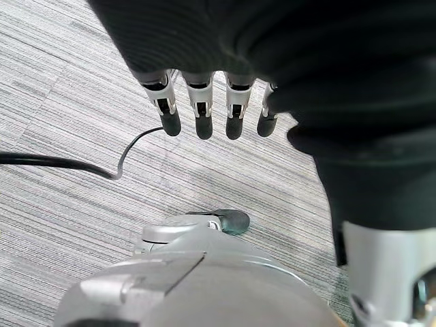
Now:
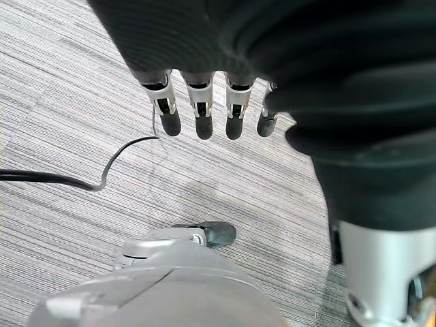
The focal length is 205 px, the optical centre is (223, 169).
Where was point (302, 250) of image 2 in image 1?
[316, 239]
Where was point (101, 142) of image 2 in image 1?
[115, 130]
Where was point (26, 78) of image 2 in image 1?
[39, 64]
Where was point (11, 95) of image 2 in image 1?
[26, 82]
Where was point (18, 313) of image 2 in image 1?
[41, 294]
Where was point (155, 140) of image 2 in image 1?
hidden
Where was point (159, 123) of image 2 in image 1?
hidden
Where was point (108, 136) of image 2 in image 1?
[122, 123]
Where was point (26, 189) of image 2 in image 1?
[45, 176]
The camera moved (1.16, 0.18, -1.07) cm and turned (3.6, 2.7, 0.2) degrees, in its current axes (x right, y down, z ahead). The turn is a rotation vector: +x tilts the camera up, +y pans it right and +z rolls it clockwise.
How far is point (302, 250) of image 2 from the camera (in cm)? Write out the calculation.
Same point in image 1: (316, 239)
Lens distortion: small
Without the rotation = (316, 239) rotated by (-3.6, -2.7, -0.2) degrees = (307, 252)
Shift in x = 307 - 302 = 5 px, too small to triangulate
Depth ≈ 60.3 cm
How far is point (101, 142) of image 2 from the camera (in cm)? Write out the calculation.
Same point in image 1: (115, 130)
Lens distortion: small
Without the rotation = (115, 130) rotated by (-3.6, -2.7, -0.2) degrees = (103, 143)
Shift in x = 103 - 101 = 2 px, too small to triangulate
Depth ≈ 54.2 cm
